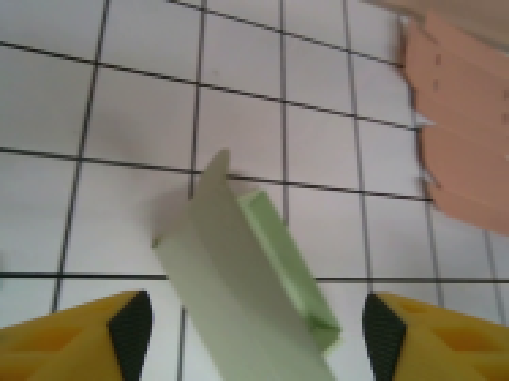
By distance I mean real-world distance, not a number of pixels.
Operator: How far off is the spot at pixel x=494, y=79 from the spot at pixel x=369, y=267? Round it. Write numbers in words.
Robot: forty-one centimetres
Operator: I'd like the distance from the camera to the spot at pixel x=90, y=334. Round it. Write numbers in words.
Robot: seven centimetres
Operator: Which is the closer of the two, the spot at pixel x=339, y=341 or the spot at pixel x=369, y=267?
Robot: the spot at pixel x=339, y=341
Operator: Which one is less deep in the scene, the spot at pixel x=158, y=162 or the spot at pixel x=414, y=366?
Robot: the spot at pixel x=414, y=366
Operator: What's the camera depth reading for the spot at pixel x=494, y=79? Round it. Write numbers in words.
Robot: fifty-one centimetres
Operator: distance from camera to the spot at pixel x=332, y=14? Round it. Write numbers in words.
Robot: forty-three centimetres
